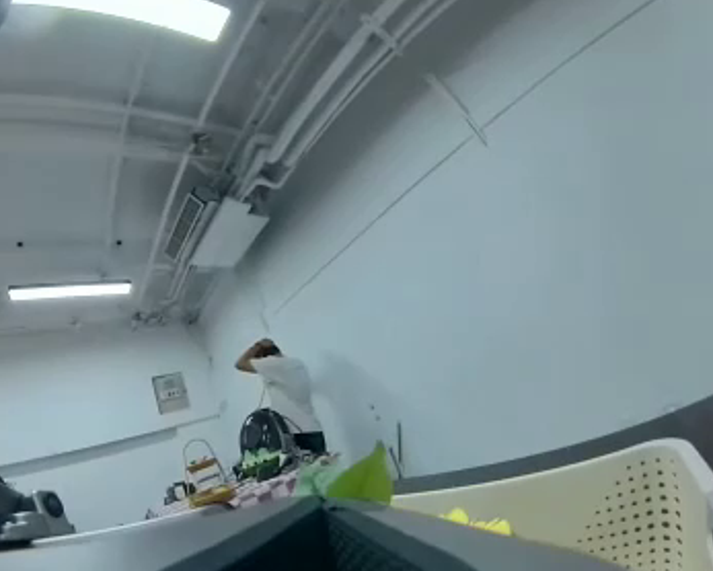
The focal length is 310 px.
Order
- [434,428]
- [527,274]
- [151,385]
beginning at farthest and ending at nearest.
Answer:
1. [151,385]
2. [434,428]
3. [527,274]

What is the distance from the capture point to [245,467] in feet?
5.357

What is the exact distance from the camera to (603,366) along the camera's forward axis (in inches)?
50.63

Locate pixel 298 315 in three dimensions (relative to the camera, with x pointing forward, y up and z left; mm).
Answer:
(2785, -265, 524)

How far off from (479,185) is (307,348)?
6.170 ft

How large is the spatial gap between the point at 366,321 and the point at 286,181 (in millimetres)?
1588

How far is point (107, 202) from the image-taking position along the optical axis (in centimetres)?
240.7

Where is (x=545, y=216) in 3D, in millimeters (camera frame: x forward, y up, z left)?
(1513, 377, -970)

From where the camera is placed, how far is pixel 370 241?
2263 mm

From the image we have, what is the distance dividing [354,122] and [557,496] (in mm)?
2603

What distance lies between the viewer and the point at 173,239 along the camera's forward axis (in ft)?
8.610

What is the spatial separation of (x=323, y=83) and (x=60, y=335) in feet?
13.803

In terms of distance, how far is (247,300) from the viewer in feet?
11.094

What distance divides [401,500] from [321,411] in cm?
249.2

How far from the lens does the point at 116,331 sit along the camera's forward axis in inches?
137.80

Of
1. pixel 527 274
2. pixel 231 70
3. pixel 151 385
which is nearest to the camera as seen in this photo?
pixel 527 274

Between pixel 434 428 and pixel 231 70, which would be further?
pixel 231 70

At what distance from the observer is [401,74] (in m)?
2.076

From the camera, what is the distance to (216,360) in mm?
3975

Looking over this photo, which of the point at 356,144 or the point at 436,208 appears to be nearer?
the point at 436,208

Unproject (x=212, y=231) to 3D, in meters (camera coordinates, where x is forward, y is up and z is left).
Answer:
(2.624, 0.522, 1.271)

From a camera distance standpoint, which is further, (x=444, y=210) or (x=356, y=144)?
(x=356, y=144)

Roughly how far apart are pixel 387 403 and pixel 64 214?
10.963ft
